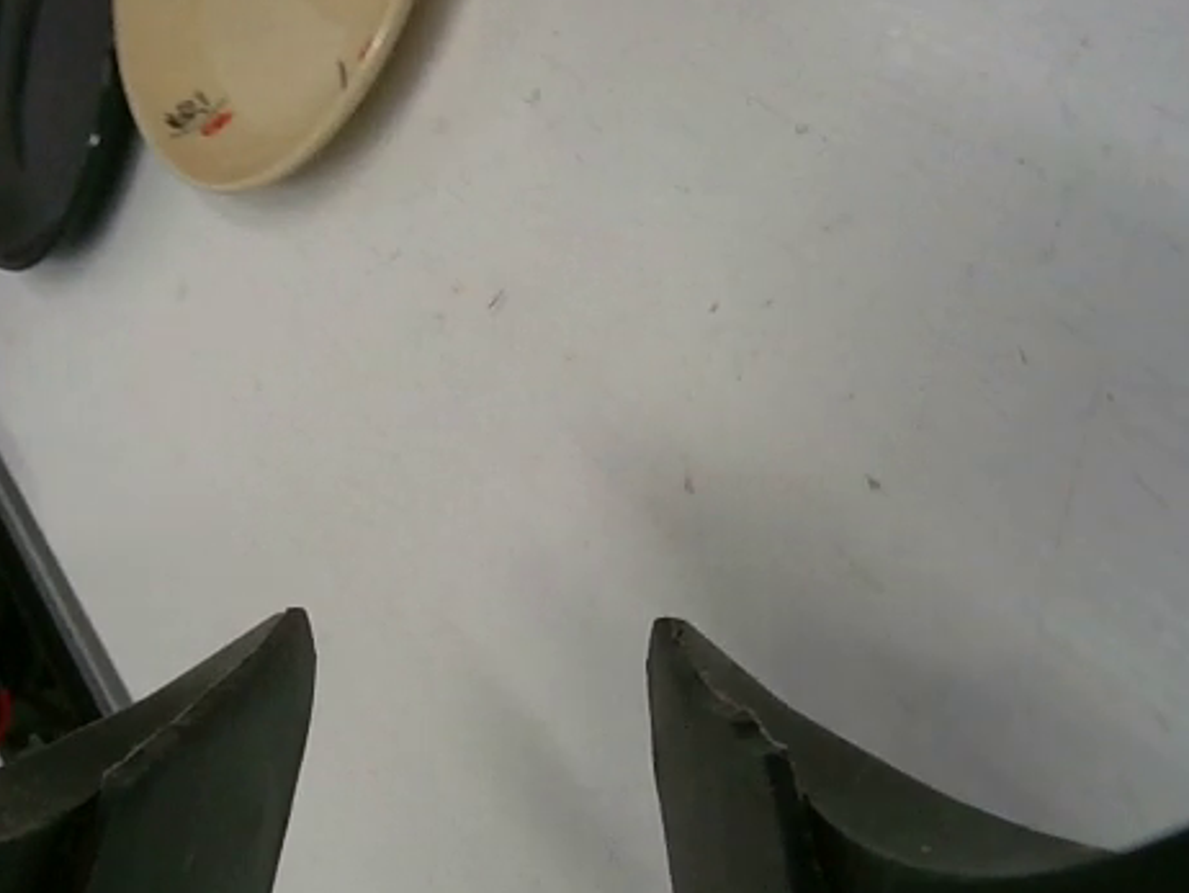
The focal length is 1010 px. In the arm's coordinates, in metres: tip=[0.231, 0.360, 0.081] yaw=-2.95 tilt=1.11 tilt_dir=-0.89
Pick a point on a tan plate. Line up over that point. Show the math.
Tan plate: pixel (279, 14)
Where the gripper would land: (707, 622)
Offset right in the picture: about -0.134 m
Offset up in the picture: about 0.165 m
Picture right, in the arm's axes = (cos(yaw), sin(yaw)) = (cos(-2.95), sin(-2.95)) = (-0.982, -0.190)
Picture up, in the arm's axes = (-sin(yaw), cos(yaw)) = (0.190, -0.982)
Move = offset right * picture right + offset up * picture up = -0.134 * (-0.982, -0.190) + 0.165 * (0.190, -0.982) = (0.163, -0.137) m
Goal = tip + move = (0.231, 0.360) + (0.163, -0.137) = (0.394, 0.223) m
Length of the move = sqrt(0.163^2 + (-0.137)^2) = 0.213 m
Lined up before moving (within 0.02 m)? 0.213 >= 0.02, so no
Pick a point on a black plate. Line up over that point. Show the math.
Black plate: pixel (29, 78)
Where the gripper would land: (707, 622)
Offset right in the picture: about -0.295 m
Offset up in the picture: about 0.196 m
Picture right, in the arm's axes = (cos(yaw), sin(yaw)) = (cos(-2.95), sin(-2.95)) = (-0.982, -0.190)
Picture up, in the arm's axes = (-sin(yaw), cos(yaw)) = (0.190, -0.982)
Move = offset right * picture right + offset up * picture up = -0.295 * (-0.982, -0.190) + 0.196 * (0.190, -0.982) = (0.327, -0.136) m
Goal = tip + move = (0.231, 0.360) + (0.327, -0.136) = (0.558, 0.224) m
Length of the move = sqrt(0.327^2 + (-0.136)^2) = 0.354 m
Lined up before moving (within 0.02 m)? 0.354 >= 0.02, so no
